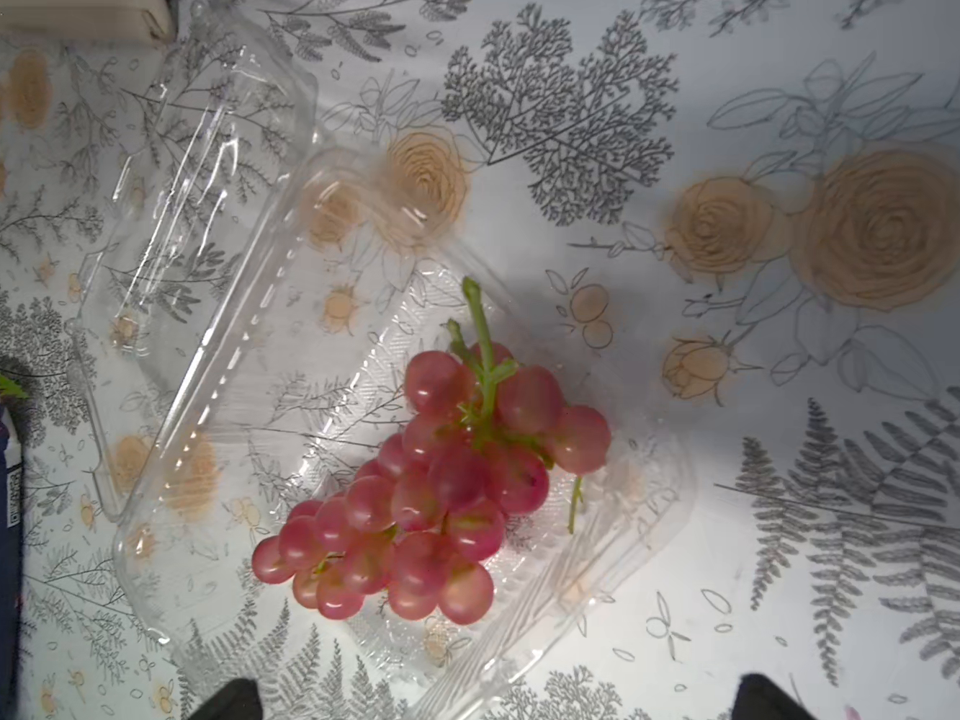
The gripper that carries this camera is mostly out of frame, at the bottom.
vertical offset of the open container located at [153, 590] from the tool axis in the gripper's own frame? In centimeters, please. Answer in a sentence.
The gripper's vertical error to the open container located at [153, 590], expressed in its own frame, is 10.0 cm down.
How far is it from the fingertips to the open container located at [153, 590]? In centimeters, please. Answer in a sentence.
The distance separating the open container located at [153, 590] from the fingertips is 24.6 cm.
